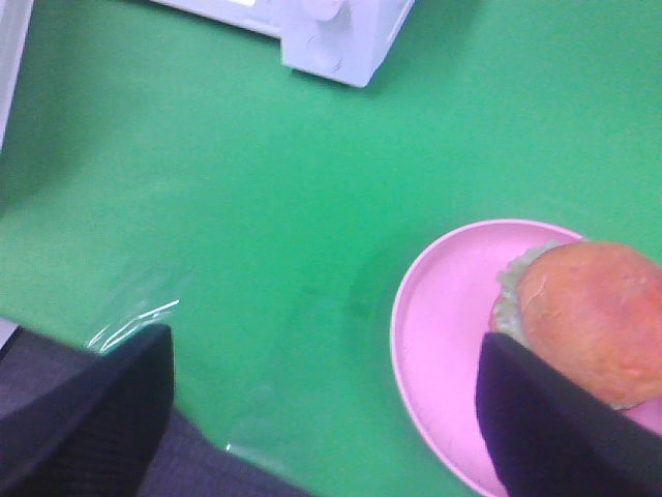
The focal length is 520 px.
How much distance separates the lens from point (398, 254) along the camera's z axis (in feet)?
1.404

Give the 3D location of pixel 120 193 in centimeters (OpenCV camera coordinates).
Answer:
(-18.6, -3.2, 46.0)

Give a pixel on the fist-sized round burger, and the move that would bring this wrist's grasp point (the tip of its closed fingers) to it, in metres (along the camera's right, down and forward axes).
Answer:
(590, 316), offset (0.152, 0.020, 0.186)

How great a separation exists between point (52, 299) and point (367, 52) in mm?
336

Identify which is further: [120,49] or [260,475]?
[120,49]

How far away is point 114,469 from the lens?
0.088 metres

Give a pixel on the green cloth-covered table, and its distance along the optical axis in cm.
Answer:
(239,207), 45.2 cm

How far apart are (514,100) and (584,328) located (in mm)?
285

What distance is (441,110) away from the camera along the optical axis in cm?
51.2

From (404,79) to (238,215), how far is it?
228 mm

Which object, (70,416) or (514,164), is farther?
(514,164)

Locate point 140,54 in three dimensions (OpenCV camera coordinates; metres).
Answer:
(-0.202, -0.185, 0.552)

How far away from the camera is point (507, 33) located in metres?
0.570

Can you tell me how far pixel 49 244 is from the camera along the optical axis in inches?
17.04

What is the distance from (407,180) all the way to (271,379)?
21.1 cm

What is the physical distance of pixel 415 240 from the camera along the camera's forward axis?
435mm

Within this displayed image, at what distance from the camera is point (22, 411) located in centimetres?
7.6

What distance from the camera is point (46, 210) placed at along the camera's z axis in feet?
1.480
